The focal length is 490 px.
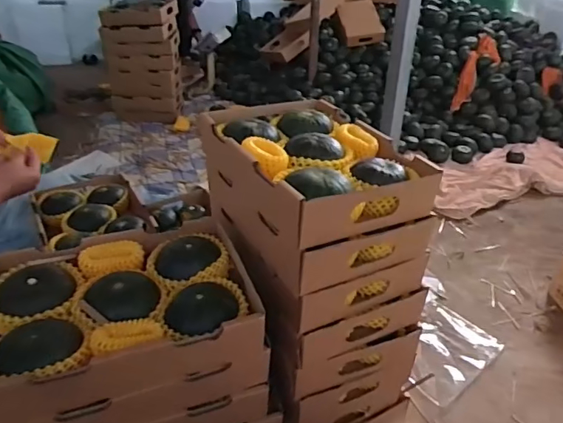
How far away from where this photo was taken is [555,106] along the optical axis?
99.43 inches

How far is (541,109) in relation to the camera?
2.424 m

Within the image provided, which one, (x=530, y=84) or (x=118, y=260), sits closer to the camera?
(x=118, y=260)

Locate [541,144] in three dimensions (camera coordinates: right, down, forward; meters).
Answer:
(1.274, -0.328, 2.317)

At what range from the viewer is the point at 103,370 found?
53.8 cm

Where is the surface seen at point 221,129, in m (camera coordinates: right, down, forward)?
(-0.092, -0.127, 0.747)

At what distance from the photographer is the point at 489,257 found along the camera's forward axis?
159.7cm

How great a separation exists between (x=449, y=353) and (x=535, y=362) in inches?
8.24

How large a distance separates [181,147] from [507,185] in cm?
151.4

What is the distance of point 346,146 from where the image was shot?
71.4cm

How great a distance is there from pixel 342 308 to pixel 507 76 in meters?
2.312

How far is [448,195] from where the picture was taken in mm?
1882

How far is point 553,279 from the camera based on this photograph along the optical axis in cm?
146.5

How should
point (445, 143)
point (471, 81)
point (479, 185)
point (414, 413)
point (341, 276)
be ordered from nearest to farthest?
point (341, 276) < point (414, 413) < point (479, 185) < point (445, 143) < point (471, 81)

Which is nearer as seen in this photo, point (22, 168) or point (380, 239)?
point (380, 239)

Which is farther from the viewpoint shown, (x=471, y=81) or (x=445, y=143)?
(x=471, y=81)

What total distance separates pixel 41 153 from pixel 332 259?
0.961 metres

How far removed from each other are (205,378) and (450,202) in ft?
4.795

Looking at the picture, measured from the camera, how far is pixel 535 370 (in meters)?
1.192

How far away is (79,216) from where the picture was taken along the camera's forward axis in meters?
1.244

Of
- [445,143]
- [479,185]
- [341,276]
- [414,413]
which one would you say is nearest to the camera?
[341,276]

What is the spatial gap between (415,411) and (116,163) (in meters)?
1.719

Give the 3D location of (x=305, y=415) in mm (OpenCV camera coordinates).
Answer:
(38, 309, 756)
